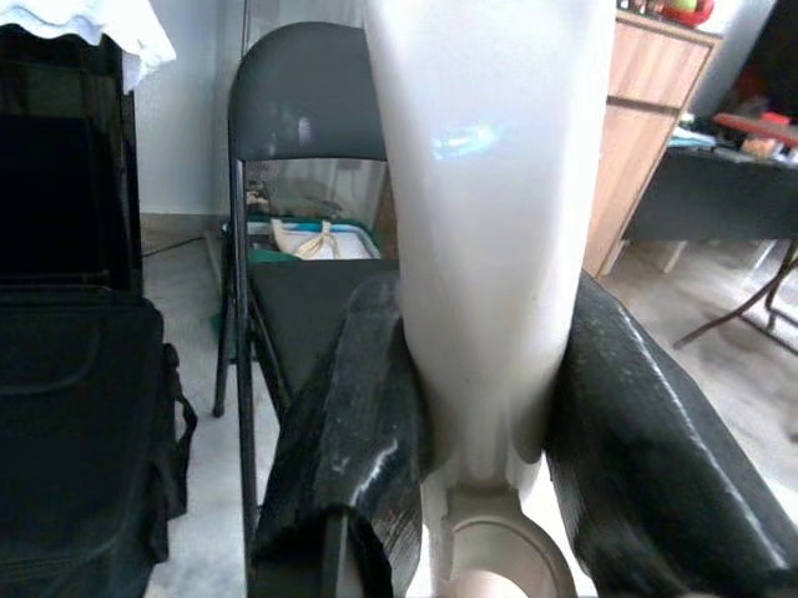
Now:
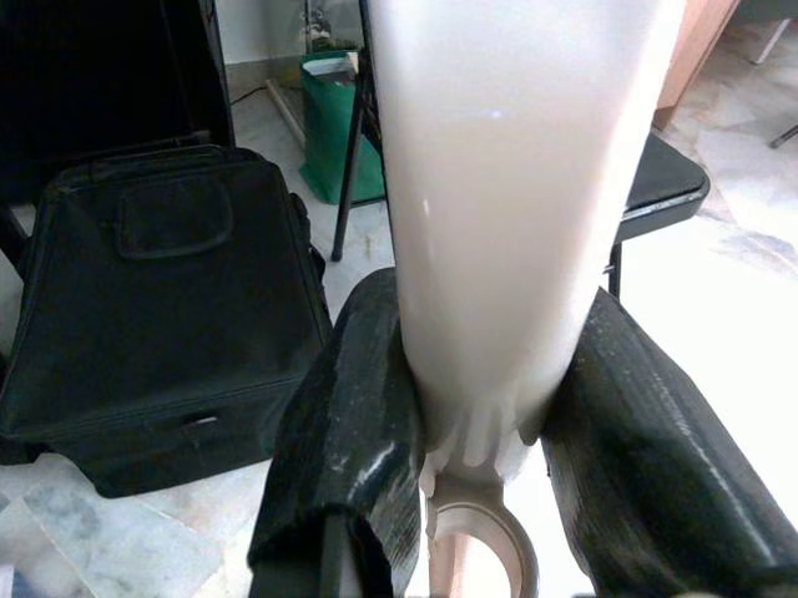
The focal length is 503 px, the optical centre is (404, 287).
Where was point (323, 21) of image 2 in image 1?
[262, 190]
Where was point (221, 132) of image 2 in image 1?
[121, 274]
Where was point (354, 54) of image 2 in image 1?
[277, 221]
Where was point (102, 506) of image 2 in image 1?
out of view
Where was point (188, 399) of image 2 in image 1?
out of view
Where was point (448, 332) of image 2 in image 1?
moved
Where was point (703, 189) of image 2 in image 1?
hidden
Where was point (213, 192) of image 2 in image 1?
[85, 332]
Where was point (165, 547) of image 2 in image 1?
out of view
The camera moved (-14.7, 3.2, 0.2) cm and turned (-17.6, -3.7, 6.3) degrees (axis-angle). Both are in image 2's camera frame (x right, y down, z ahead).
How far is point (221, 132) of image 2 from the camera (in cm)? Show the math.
In image 1: (121, 274)
Lens distortion: small
Without the rotation = (121, 274) rotated by (17.6, 3.7, -6.3) degrees = (142, 147)
Shift in x = 142 - 221 = -79 px
Pixels from centre = 142 - 404 = -262 px
Depth = (focal length × move right - pixels from centre × move ahead) / shift = (503 × (-14.7) - (-262) × 0.2) / (-79) = (-7394.1 - (-52.4)) / (-79) = -7341.7 / (-79) = 92.9 cm
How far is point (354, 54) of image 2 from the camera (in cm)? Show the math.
In image 1: (277, 221)
Lens distortion: small
Without the rotation = (277, 221) rotated by (17.6, 3.7, -6.3) degrees = (286, 69)
Shift in x = 286 - 354 = -68 px
Pixels from centre = 286 - 404 = -118 px
Depth = (focal length × move right - pixels from centre × move ahead) / shift = (503 × (-14.7) - (-118) × 0.2) / (-68) = (-7394.1 - (-23.6)) / (-68) = -7370.5 / (-68) = 108.4 cm
